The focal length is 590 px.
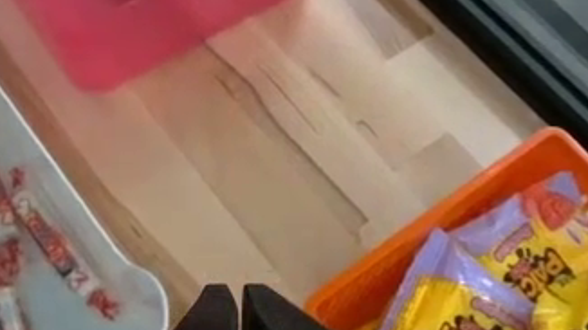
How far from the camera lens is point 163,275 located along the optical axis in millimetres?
273

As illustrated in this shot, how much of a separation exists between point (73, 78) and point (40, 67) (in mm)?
24

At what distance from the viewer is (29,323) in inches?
9.49

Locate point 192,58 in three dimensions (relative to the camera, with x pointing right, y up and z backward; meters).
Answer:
(-0.059, 0.060, -0.334)

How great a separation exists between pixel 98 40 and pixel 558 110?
0.831 feet

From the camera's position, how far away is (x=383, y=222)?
31.1 centimetres

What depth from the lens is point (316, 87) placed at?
0.342 m

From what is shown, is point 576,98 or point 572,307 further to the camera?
point 576,98

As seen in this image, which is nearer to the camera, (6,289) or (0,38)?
(6,289)

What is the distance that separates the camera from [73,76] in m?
0.302

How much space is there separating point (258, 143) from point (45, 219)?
0.118 meters

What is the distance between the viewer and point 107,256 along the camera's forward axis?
22.7 centimetres

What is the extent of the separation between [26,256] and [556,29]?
1626mm

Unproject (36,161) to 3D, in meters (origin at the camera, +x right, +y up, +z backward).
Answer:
(-0.114, 0.002, -0.246)

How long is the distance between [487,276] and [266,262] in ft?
0.324

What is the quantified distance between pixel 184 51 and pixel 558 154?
0.195 meters

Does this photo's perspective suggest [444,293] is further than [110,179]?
No

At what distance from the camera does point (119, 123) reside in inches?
12.04

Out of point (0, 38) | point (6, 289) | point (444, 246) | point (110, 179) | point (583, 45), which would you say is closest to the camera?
point (6, 289)

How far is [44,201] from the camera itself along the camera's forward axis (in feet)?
0.858

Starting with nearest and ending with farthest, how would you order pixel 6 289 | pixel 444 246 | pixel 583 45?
pixel 6 289
pixel 444 246
pixel 583 45

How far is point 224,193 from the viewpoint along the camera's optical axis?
0.300 meters

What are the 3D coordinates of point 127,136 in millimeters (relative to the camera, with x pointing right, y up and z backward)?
(-89, 16, -303)
